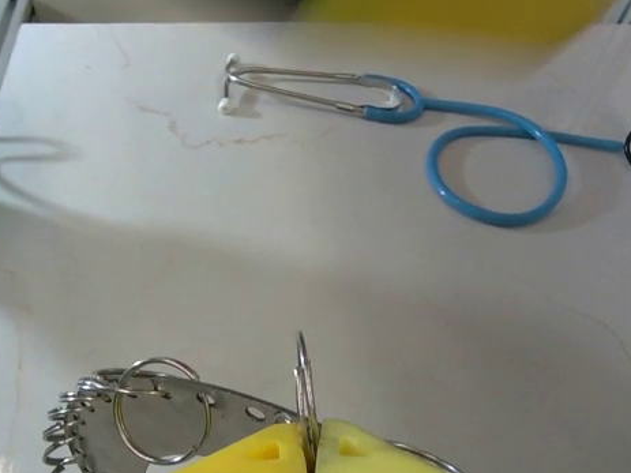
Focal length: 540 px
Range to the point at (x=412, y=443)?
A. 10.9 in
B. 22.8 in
A.
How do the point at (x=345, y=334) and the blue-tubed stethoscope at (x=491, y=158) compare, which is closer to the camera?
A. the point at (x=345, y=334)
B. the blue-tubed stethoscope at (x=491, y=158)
A.
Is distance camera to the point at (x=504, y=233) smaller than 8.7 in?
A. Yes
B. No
B.
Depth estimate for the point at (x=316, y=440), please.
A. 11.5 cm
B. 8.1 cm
B.
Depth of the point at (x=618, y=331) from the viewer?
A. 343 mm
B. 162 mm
A.
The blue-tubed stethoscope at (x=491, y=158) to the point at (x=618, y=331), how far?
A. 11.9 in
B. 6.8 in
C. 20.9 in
B.
